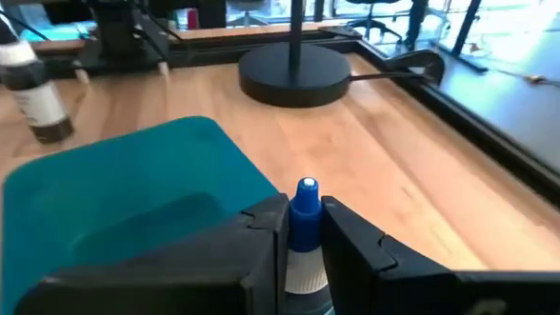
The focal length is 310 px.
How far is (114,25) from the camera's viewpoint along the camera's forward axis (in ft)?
1.339

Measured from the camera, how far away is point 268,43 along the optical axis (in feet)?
1.728

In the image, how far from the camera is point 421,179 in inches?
10.90

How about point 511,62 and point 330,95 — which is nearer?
point 330,95

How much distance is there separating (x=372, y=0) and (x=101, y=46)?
276.1 centimetres

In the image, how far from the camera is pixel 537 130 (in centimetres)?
188.5

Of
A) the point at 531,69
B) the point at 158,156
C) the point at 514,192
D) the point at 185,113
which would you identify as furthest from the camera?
the point at 531,69

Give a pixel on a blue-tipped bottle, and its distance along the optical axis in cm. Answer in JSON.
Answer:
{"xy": [306, 220], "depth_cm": 9.3}

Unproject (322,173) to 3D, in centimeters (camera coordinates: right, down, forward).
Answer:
(3.8, 1.5, 28.0)

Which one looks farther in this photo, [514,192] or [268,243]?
[514,192]

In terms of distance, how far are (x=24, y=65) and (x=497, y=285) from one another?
0.348 m

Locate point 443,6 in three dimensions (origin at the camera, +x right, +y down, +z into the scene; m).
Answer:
(1.700, -1.578, 3.205)

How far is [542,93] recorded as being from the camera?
7.457 feet

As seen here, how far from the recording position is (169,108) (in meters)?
0.364

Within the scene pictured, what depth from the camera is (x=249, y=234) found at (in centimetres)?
7.0

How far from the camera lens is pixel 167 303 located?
0.036 metres

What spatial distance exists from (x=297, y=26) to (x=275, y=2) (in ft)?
10.120

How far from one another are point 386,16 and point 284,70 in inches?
132.86
